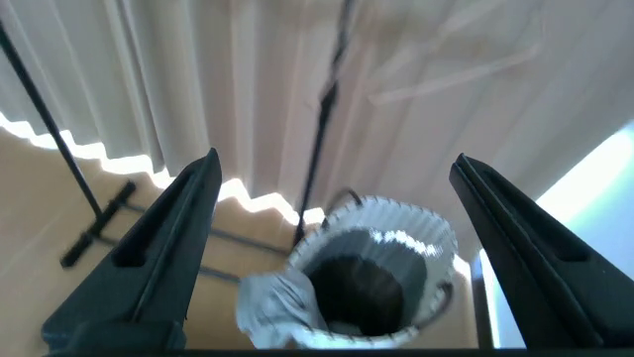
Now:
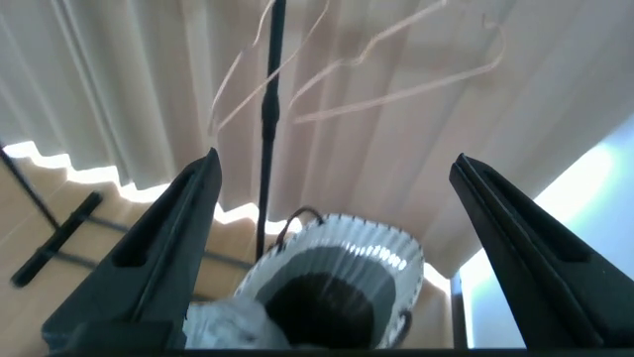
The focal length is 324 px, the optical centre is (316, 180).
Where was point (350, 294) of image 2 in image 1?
[378, 275]
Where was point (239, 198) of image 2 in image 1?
[266, 187]
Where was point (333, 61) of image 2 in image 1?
[371, 53]
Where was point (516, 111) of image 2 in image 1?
[541, 101]
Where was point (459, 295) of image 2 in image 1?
[480, 279]
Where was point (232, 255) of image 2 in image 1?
[263, 241]
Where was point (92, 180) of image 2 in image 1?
[126, 171]
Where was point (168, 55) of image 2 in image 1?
[215, 47]
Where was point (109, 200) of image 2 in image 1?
[143, 189]
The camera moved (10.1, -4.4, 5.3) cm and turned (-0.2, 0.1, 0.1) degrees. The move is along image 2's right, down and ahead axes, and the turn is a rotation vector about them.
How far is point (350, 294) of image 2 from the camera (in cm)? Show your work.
In image 1: (378, 275)
Lens distortion: small
Without the rotation = (378, 275) rotated by (0.2, -0.1, -0.1) degrees = (378, 274)
Shift in x = 378 − 350 = 28 px
Pixels from centre = 378 − 316 = 62 px
Depth = (focal length × move right − pixels from centre × move ahead) ÷ shift = (324 × 10.1 − 62 × 5.3) ÷ 28 = (3272.4 − 328.6) ÷ 28 = 2943.8 ÷ 28 = 105.1 cm
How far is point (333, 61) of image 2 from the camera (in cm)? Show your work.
In image 1: (371, 53)
Lens distortion: small
Without the rotation = (371, 53) rotated by (0.2, -0.1, -0.1) degrees = (370, 52)
Shift in x = 370 − 333 = 37 px
Pixels from centre = 370 − 316 = 54 px
Depth = (focal length × move right − pixels from centre × move ahead) ÷ shift = (324 × 10.1 − 54 × 5.3) ÷ 37 = (3272.4 − 286.2) ÷ 37 = 2986.2 ÷ 37 = 80.7 cm
